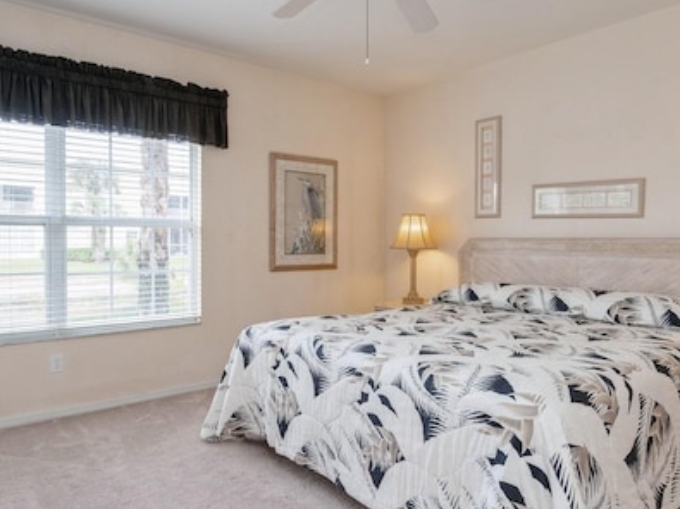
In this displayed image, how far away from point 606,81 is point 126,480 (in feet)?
12.2

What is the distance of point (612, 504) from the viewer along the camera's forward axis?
1610 millimetres

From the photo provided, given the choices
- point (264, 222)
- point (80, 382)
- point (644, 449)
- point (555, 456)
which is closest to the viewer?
point (555, 456)

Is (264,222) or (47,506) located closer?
(47,506)

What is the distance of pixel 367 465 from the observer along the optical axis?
7.14 ft

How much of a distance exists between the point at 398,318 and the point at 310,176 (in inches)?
79.9

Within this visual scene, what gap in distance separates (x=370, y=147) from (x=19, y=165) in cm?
289

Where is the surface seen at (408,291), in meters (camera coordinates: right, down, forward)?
(0.66, 0.35, 4.97)

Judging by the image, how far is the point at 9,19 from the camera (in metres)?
3.39

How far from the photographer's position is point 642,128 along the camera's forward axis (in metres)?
3.29

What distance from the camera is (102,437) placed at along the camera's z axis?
3228mm

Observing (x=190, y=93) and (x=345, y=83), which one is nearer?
(x=190, y=93)

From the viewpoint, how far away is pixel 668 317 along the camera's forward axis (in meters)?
2.64

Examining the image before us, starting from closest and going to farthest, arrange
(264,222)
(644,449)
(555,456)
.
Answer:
(555,456), (644,449), (264,222)

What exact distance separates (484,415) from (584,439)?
313 millimetres

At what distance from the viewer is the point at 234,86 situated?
14.1ft

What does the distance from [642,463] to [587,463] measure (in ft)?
1.42

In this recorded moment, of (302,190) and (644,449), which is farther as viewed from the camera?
(302,190)

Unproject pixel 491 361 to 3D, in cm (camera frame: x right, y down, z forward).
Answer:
(58, 41, 199)

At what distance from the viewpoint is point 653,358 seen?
6.81ft

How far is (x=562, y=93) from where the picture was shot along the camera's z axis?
3.74m

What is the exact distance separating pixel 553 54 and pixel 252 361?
3.00 metres

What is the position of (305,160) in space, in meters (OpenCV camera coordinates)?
(-0.29, -0.82, 4.70)
